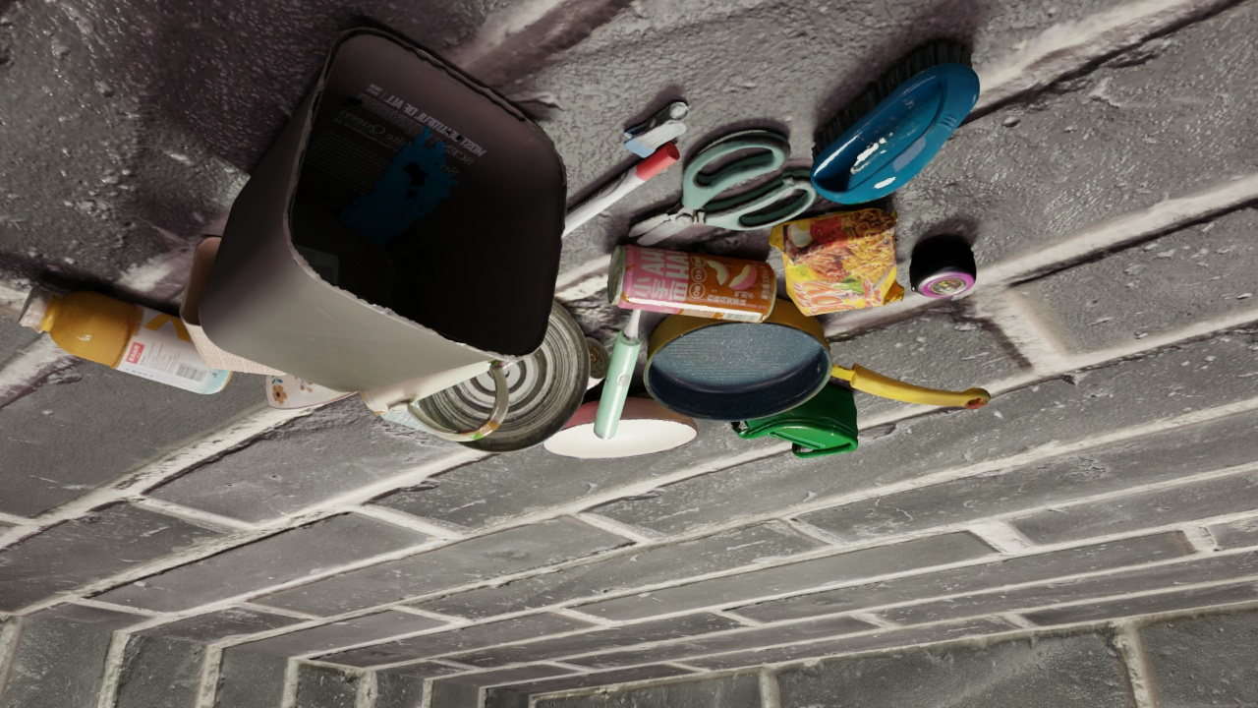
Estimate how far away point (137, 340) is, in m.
0.859
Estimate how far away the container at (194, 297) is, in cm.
83.7
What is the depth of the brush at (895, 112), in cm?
64.4
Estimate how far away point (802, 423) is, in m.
1.053
